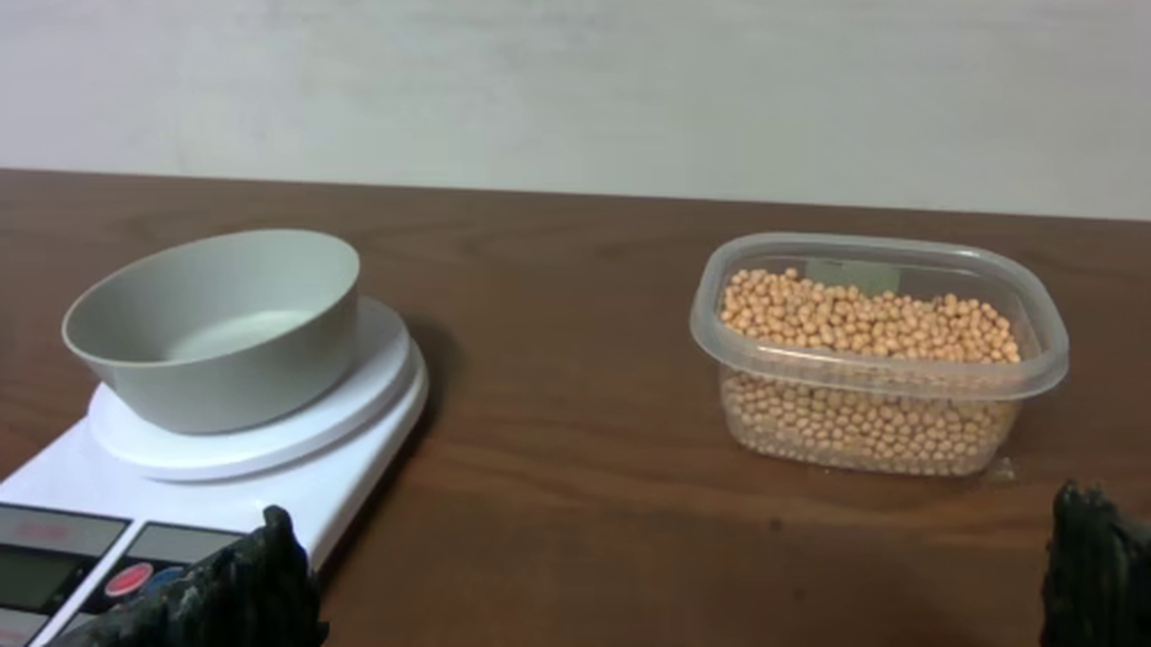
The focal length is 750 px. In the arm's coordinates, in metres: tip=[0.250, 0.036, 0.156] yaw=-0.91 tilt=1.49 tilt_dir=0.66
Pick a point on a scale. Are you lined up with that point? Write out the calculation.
Scale: pixel (136, 494)
Going straight down, the gripper lands: below the image
Error right in the image ≈ -0.221 m
Error up in the image ≈ 0.164 m
Image right, in the arm's axes = (cos(yaw), sin(yaw)) = (cos(-0.91), sin(-0.91)) = (0.614, -0.790)
Image up, in the arm's axes = (-sin(yaw), cos(yaw)) = (0.790, 0.614)
Move = error right × image right + error up × image up = -0.221 × (0.614, -0.790) + 0.164 × (0.790, 0.614) = (-0.006, 0.275) m
Target = tip + move = (0.250, 0.036) + (-0.006, 0.275) = (0.244, 0.311) m
Distance to move = √((-0.006)² + 0.275²) = 0.275 m
Lined up (within 0.02 m)? 0.275 ≥ 0.02, so no
